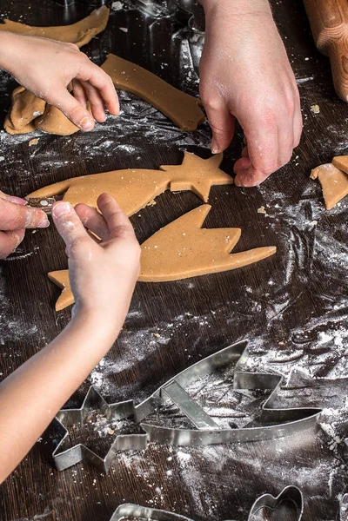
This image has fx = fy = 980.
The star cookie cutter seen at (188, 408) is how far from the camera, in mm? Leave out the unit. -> 793
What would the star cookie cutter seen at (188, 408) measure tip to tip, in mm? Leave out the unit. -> 205
